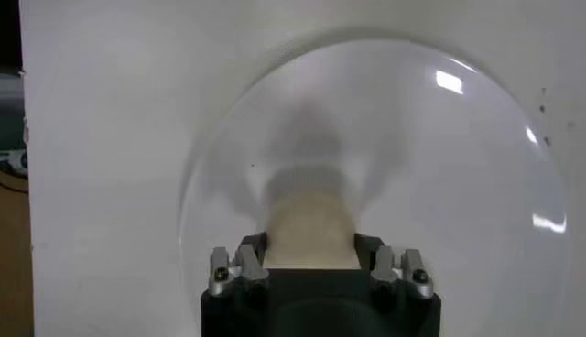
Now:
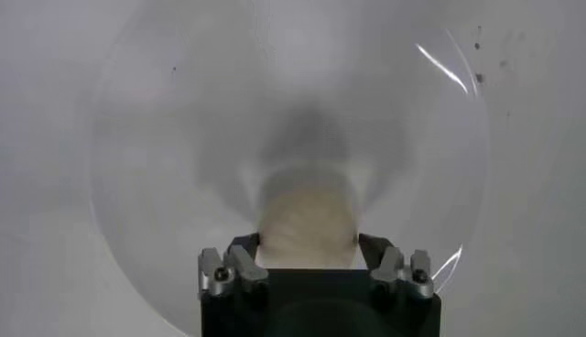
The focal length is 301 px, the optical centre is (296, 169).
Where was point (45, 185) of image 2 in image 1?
[138, 279]
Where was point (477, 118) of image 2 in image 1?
[550, 189]
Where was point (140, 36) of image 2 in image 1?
[221, 139]
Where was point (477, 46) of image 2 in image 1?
[542, 108]
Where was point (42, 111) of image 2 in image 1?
[131, 210]
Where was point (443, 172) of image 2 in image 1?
[515, 241]
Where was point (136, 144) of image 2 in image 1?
[221, 238]
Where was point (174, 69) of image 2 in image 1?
[252, 164]
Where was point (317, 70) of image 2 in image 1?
[386, 151]
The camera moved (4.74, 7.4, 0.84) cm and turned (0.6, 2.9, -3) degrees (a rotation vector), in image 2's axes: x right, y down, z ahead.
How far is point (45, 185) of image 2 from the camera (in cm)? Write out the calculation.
Match in image 1: (138, 279)
Lens distortion: small
Without the rotation = (138, 279) rotated by (-0.6, -2.9, 3) degrees = (111, 277)
Disparity in y = 277 − 185 = 92 px
Pixels from centre = 277 − 169 = 108 px
Depth = (focal length × move down − pixels from centre × move ahead) ÷ disparity = (301 × 7.4 − 108 × 0.84) ÷ 92 = (2227.4 − 90.72) ÷ 92 = 2136.68 ÷ 92 = 23.2 cm
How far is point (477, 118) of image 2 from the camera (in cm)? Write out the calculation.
Match in image 1: (550, 189)
Lens distortion: small
Without the rotation = (550, 189) rotated by (-0.6, -2.9, 3) degrees = (524, 204)
Disparity in y = 204 − 118 = 86 px
Pixels from centre = 204 − 169 = 35 px
Depth = (focal length × move down − pixels from centre × move ahead) ÷ disparity = (301 × 7.4 − 35 × 0.84) ÷ 86 = (2227.4 − 29.4) ÷ 86 = 2198 ÷ 86 = 25.6 cm
